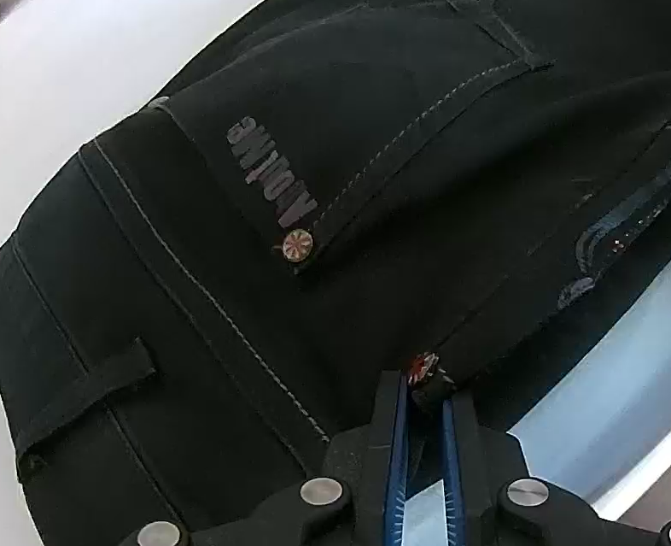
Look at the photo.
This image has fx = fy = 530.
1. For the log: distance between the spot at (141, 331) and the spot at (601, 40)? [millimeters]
I'd say 183mm.
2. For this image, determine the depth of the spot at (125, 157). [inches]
7.3in, roughly.
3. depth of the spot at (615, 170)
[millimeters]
That's 129mm.
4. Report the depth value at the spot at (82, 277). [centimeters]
It's 17.0cm away.
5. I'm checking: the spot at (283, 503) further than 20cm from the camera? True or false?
false
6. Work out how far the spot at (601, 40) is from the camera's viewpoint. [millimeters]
161mm or so.
